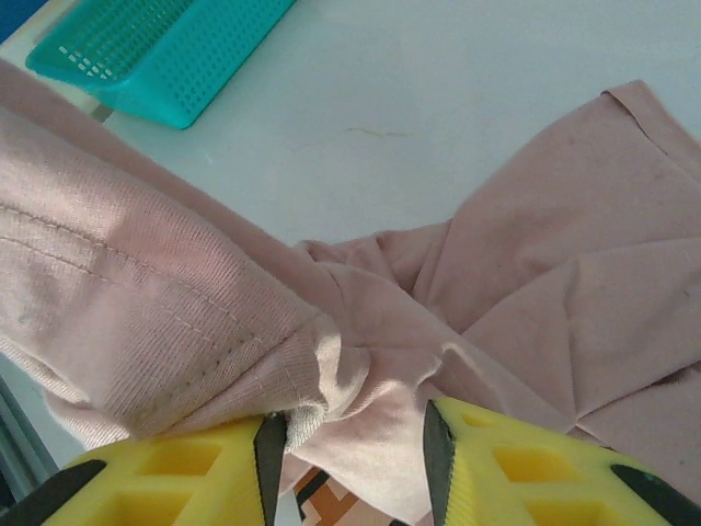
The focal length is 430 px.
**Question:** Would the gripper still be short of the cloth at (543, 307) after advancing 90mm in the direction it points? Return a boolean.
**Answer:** true

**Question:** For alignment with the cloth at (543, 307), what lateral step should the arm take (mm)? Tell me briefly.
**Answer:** Lining my fingers up with the cloth at (543, 307) takes a sideways move of 110mm right.

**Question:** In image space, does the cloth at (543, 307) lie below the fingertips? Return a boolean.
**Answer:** False.

